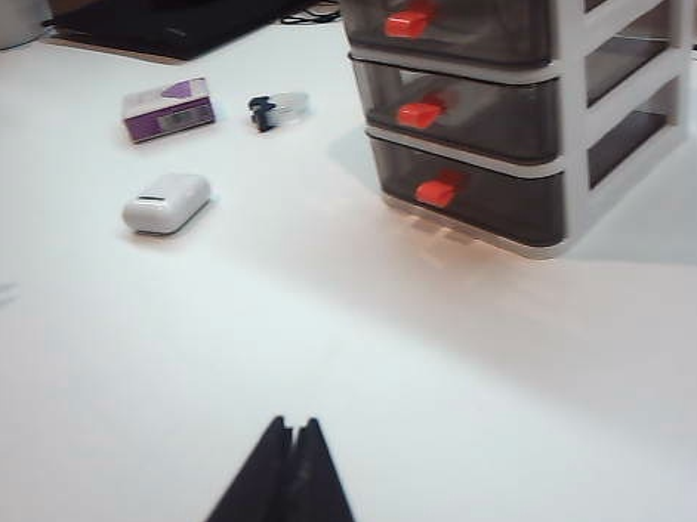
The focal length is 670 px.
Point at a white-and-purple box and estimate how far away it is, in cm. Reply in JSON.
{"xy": [179, 105], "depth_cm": 57.5}
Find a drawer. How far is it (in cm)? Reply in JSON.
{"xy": [489, 119], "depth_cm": 32.8}
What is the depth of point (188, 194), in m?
0.446
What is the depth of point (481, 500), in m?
0.240
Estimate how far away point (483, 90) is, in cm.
32.1
